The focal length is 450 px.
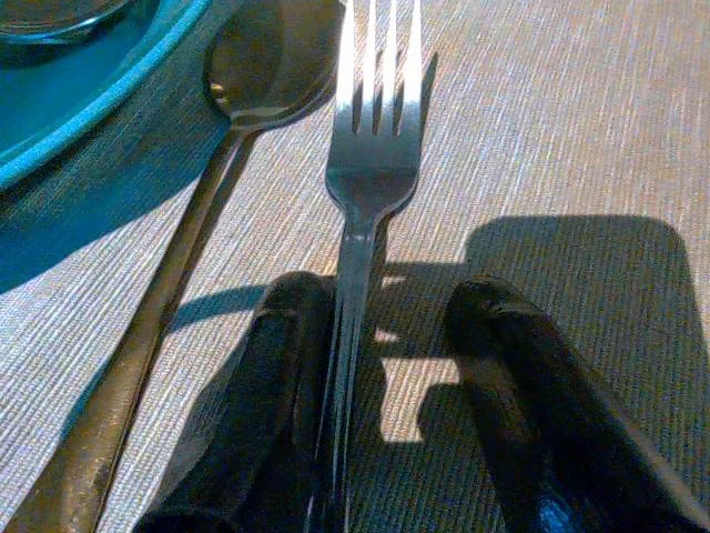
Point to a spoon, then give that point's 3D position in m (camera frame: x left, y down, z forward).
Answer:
(260,67), at (0.028, -0.057, 0.131)

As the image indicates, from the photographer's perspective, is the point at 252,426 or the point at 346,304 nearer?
the point at 252,426

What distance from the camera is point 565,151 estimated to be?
0.416 ft

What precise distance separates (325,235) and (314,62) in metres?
0.059

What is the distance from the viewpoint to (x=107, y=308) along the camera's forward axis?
4.02 inches

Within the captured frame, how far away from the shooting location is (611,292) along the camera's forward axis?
0.107m

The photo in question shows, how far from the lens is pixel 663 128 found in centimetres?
13.0

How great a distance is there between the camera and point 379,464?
9.0cm

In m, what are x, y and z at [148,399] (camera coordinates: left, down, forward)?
(0.043, 0.028, 0.093)

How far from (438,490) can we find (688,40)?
158 mm

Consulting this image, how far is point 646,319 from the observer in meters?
0.103

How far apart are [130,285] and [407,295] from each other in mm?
65

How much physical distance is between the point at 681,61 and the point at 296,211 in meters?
0.130

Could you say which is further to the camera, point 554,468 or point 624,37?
point 624,37

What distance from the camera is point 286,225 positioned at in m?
0.113

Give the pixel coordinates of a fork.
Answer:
(373,166)

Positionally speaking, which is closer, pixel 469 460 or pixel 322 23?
pixel 469 460

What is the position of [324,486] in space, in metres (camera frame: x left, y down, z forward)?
(0.006, 0.042, 0.084)

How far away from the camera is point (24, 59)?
0.423ft
